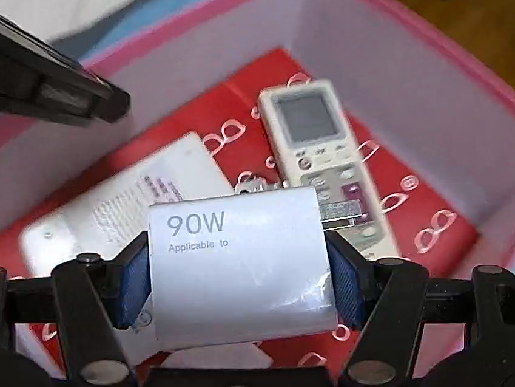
To place the white charger at the remote, the robot would have to move it horizontally to the right in the image.
For the white charger versus the remote in the camera frame, the vertical direction is down.
The depth of the remote relative to the white charger, from the camera's perspective: farther.
